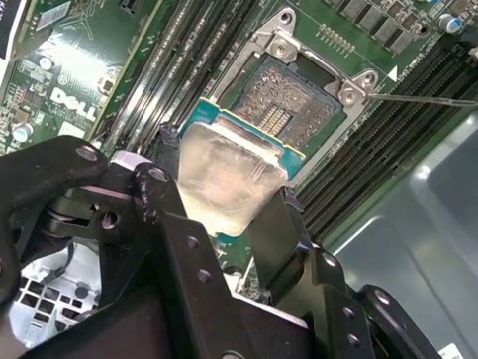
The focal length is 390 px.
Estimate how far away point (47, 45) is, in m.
0.20
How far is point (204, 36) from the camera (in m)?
0.20
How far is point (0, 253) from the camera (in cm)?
6.5
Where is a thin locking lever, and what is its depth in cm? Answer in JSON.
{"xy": [436, 100], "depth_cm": 20.6}
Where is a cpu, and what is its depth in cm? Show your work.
Location: (231, 165)
Edge pixels: (180, 144), (268, 201)
Apparent span = sqrt((268 - 180)^2 + (201 - 144)^2) = 105 px
True span ≈ 4.1 cm
Depth = focal length * true span / apparent span = 390 * 4.1 / 105 = 15.2 cm
